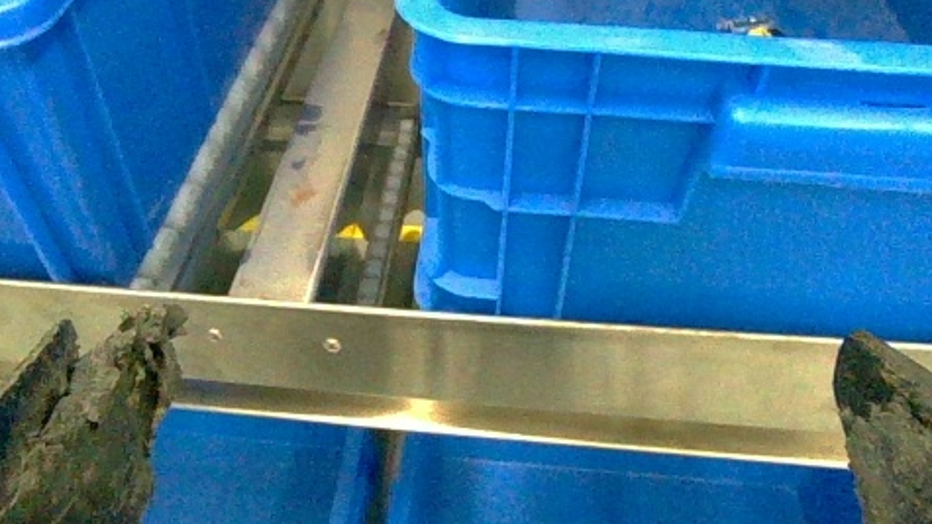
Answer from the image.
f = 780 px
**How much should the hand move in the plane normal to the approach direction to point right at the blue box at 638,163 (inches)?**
2.5 in right / 2.7 in down

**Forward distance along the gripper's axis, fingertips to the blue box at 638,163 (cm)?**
About 17.1 cm

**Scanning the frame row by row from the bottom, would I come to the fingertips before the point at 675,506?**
No

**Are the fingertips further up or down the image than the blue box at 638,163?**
Down

